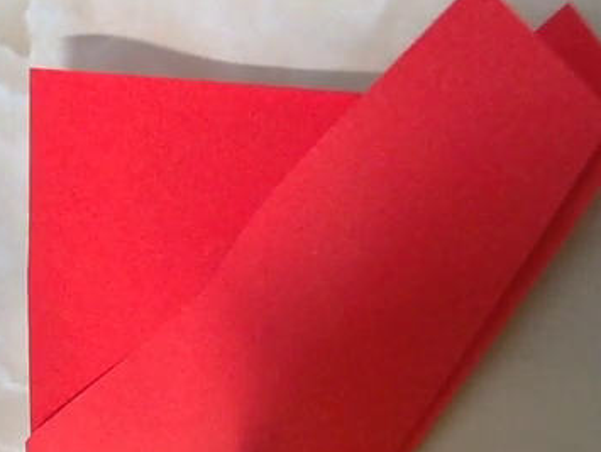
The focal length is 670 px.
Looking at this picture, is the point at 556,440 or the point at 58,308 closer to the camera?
the point at 556,440

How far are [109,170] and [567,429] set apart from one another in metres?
0.07

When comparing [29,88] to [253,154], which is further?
[29,88]

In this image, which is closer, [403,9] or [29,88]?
[403,9]

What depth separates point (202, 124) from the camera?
85mm

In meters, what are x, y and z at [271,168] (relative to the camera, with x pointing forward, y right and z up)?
(0.080, -0.004, 0.007)

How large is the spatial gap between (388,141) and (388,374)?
0.084 ft

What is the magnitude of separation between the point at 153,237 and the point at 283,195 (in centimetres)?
2.2

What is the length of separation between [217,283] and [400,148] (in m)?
0.03

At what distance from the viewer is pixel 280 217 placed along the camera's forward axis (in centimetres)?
8.0

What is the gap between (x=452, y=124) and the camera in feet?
0.22

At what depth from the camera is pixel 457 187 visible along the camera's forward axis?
0.07 meters

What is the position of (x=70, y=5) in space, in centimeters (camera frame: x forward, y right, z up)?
(10.5, -3.6, 3.5)

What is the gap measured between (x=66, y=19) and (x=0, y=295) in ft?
0.17

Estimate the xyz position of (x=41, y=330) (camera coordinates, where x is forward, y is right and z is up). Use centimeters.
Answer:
(10.8, -4.4, -1.8)

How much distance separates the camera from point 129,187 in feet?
0.30

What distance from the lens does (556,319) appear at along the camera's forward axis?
6.9 centimetres

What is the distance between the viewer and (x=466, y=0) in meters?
0.07

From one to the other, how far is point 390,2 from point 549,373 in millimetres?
43

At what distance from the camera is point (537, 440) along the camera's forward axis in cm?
7.0

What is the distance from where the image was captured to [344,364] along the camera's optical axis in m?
0.08
